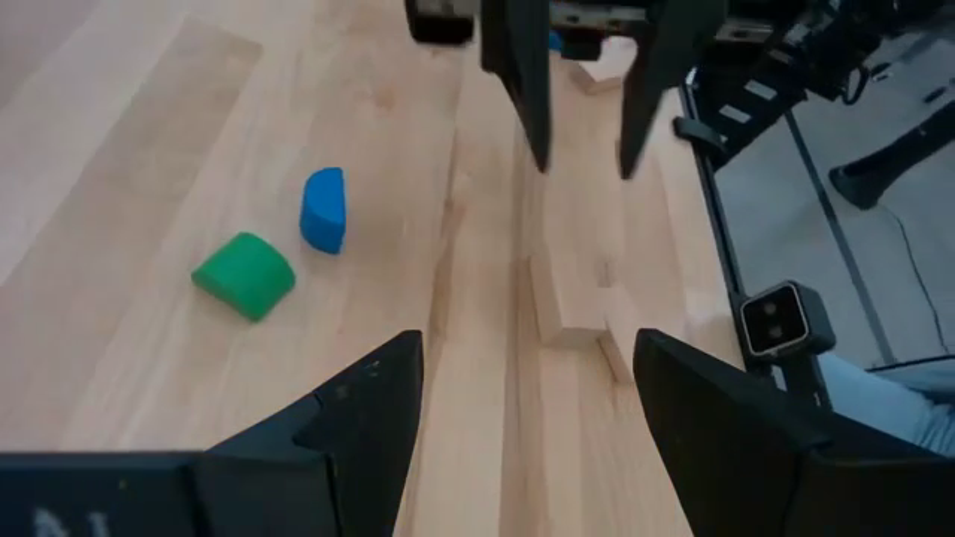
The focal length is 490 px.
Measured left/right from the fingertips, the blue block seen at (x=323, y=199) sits 3.6 in left.
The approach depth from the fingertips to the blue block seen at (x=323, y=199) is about 5.9 in.
